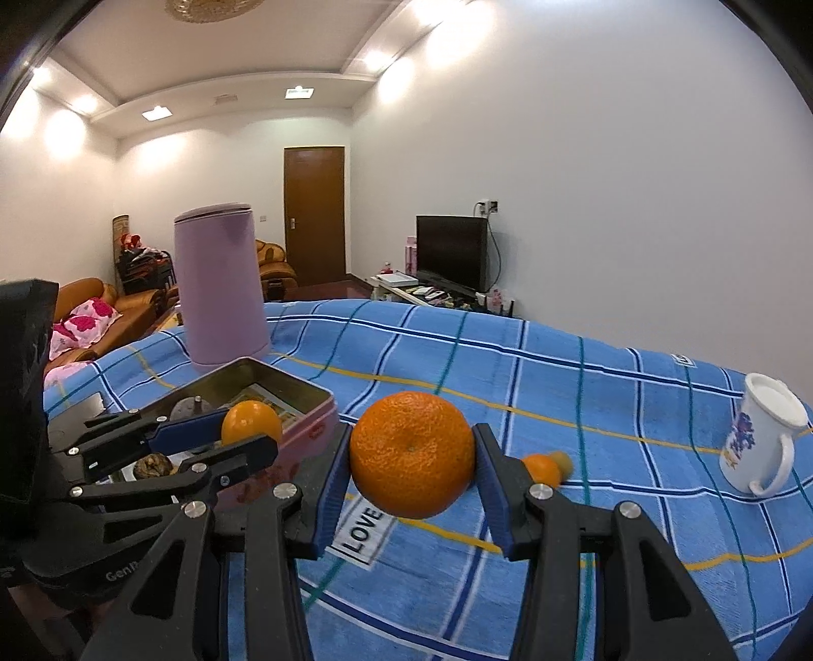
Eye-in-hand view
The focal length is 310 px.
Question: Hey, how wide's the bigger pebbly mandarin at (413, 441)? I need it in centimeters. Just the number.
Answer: 4.3

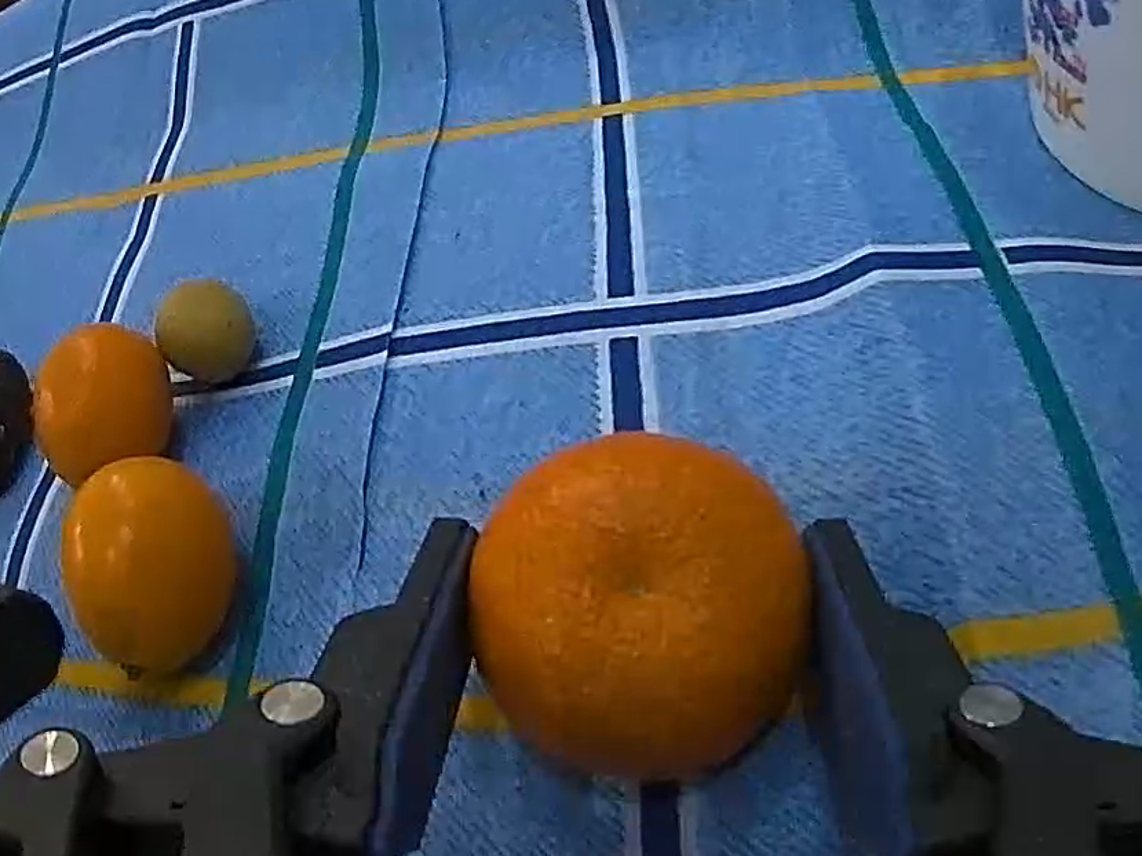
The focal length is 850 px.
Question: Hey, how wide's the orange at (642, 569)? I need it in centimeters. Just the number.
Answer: 4.3

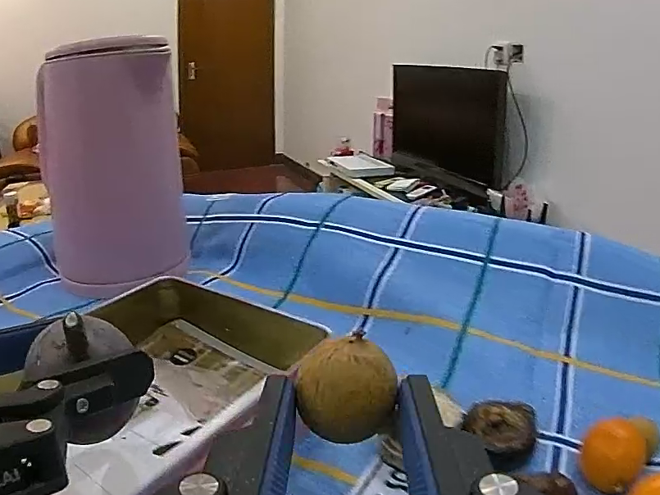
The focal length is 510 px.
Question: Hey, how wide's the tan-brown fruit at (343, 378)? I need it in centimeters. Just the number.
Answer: 2.6

